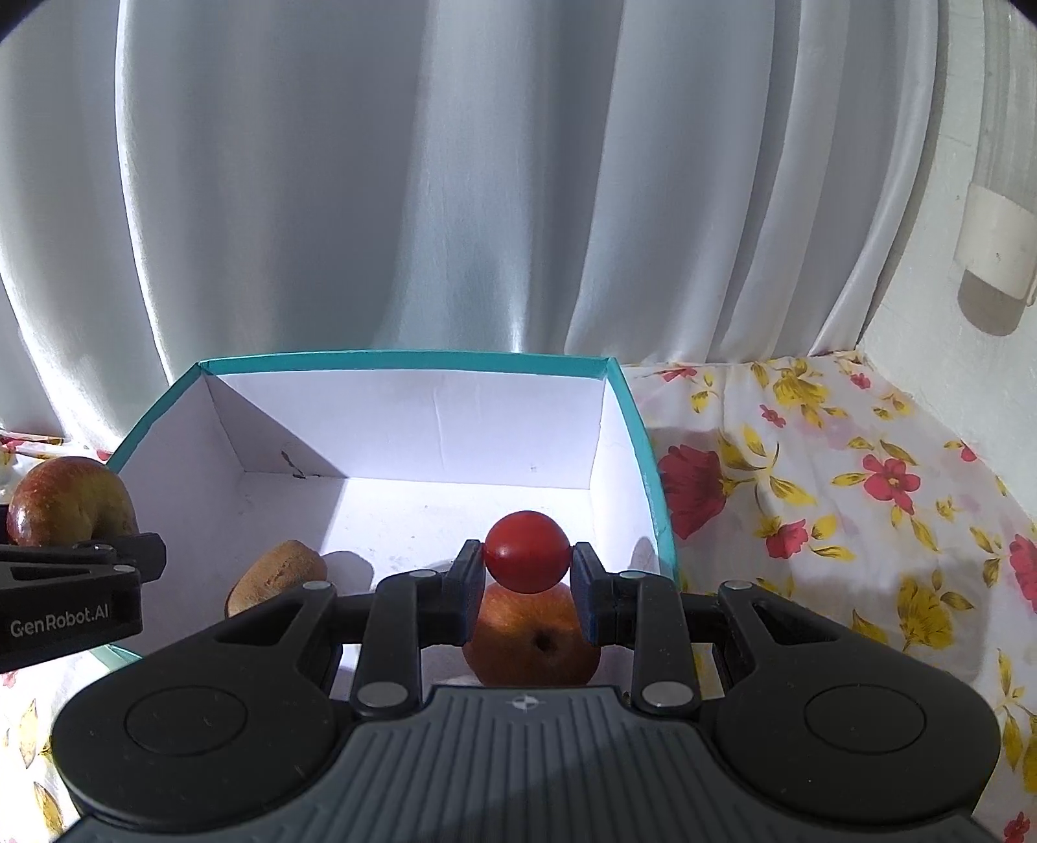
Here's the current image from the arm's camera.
Locate a flowered cloth and estimate the distance from the camera (centimetres).
(842, 493), 33.0 cm
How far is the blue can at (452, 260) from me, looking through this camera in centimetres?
There isn't a blue can in this view.
Give the pixel coordinates of the small red tomato.
(526, 548)
